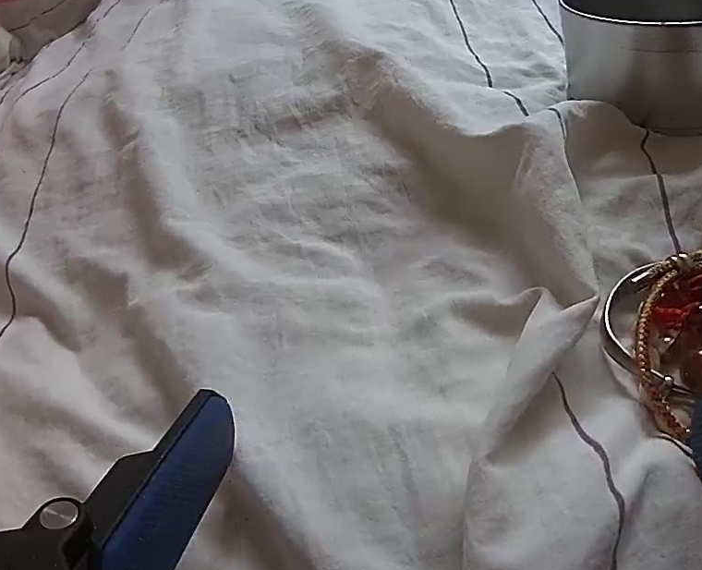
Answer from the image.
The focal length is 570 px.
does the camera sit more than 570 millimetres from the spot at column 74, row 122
No.
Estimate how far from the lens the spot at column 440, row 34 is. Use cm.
28.8 centimetres.
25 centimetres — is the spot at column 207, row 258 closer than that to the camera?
Yes.
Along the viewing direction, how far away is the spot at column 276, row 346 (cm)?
15.5 centimetres.
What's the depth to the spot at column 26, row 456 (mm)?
144 millimetres.
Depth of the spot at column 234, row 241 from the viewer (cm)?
19.2 centimetres.
